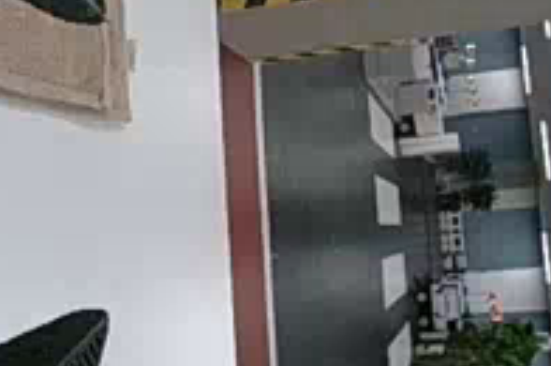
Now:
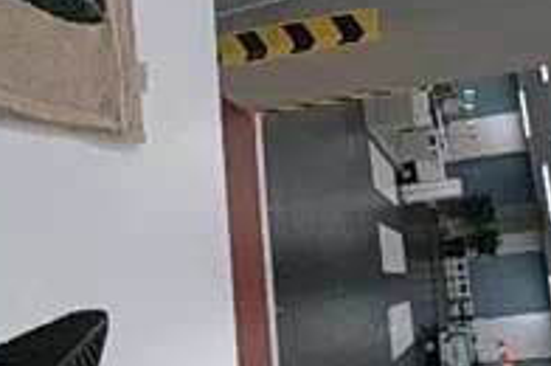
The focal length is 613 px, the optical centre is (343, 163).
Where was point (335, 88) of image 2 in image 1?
[335, 38]
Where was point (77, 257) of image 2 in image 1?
[80, 188]
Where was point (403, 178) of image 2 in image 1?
[401, 132]
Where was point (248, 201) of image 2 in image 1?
[246, 149]
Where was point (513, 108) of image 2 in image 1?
[514, 63]
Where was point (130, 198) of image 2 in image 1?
[131, 134]
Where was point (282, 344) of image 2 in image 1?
[277, 290]
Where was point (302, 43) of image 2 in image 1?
out of view
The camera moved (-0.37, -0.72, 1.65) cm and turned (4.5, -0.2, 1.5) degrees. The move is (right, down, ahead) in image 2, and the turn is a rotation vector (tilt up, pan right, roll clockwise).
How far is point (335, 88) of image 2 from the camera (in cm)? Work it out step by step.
In image 1: (335, 38)
Lens distortion: small
Corrected for the turn = (335, 38) rotated by (-4.5, 0.2, -1.5) degrees = (335, 88)
Shift in x = 335 − 335 = 0 px, too small to triangulate
Estimated depth ≈ 283.1 cm
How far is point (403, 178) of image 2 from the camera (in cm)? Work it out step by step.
In image 1: (401, 132)
Lens distortion: small
Corrected for the turn = (401, 132) rotated by (-4.5, 0.2, -1.5) degrees = (403, 179)
Shift in y = 179 − 178 = 1 px, too small to triangulate
Estimated depth ≈ 953.1 cm
